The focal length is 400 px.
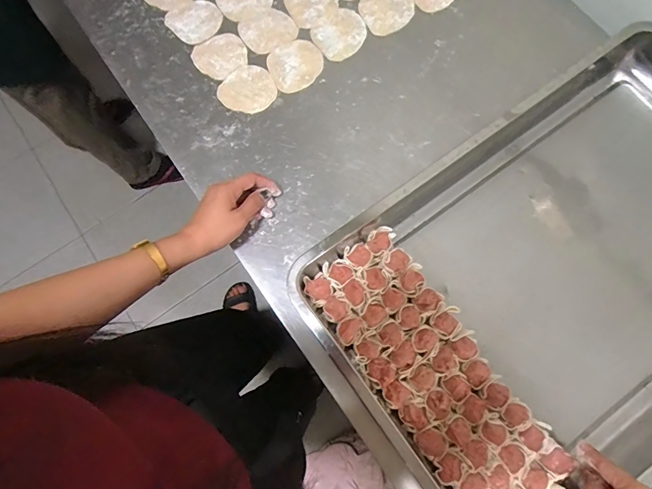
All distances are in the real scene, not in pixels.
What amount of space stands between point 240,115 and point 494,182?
1.155ft

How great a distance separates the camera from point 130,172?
1.30m

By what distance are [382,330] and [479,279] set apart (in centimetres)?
14.4

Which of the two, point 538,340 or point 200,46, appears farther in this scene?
point 200,46

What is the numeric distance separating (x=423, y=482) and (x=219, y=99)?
52.8cm

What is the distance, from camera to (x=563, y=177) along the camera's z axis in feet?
1.73

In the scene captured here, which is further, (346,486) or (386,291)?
(346,486)

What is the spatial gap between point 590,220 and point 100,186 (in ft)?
4.50

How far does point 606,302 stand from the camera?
0.48 meters

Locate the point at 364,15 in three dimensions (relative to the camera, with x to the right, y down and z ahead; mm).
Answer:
(56, -333, 579)

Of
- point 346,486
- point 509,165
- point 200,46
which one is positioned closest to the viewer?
point 509,165

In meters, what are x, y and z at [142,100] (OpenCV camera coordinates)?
(-0.255, -0.201, 0.553)

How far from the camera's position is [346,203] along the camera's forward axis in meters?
0.52

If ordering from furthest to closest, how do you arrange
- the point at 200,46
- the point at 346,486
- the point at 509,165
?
the point at 346,486
the point at 200,46
the point at 509,165

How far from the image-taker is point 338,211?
1.697 feet

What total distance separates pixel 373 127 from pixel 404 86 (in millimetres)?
76

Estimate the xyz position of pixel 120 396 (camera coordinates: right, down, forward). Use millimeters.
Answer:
(-153, 113, 297)

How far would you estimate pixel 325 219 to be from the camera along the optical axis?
1.694 feet

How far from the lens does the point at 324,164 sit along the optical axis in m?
0.53

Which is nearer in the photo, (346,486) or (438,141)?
(438,141)

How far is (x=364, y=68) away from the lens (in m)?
0.56

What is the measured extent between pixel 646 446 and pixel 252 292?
3.332 ft

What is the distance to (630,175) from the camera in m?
0.52
